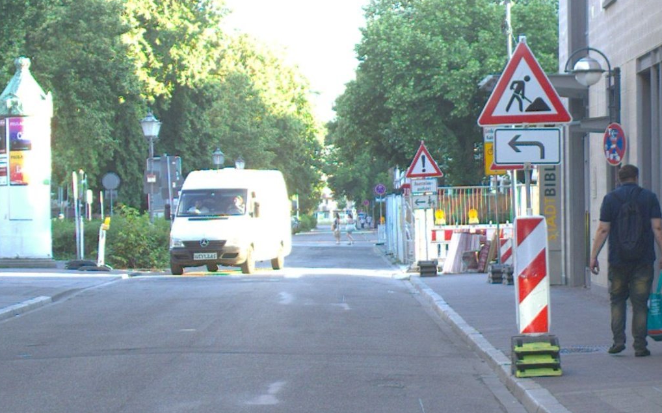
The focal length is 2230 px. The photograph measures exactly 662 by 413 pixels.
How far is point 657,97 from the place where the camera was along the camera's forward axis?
30255 millimetres

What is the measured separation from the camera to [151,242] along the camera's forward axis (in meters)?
58.7

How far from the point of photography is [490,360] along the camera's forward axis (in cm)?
2338

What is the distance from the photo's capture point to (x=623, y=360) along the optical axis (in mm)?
21262

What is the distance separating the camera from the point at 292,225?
5441cm

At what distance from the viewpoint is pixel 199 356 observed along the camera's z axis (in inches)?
909

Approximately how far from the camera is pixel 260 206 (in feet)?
171

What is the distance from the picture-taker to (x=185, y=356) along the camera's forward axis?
23.1m
